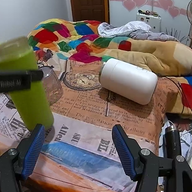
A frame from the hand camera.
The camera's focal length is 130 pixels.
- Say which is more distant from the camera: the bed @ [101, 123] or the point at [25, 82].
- I think the bed @ [101, 123].
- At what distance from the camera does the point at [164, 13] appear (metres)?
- Approximately 1.491 metres.
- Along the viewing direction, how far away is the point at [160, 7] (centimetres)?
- Estimated at 145.7 centimetres.
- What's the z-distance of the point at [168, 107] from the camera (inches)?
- Close to 18.2 inches.
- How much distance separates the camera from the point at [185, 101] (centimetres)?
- Looks like 44.4 centimetres.
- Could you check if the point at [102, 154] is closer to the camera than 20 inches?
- Yep
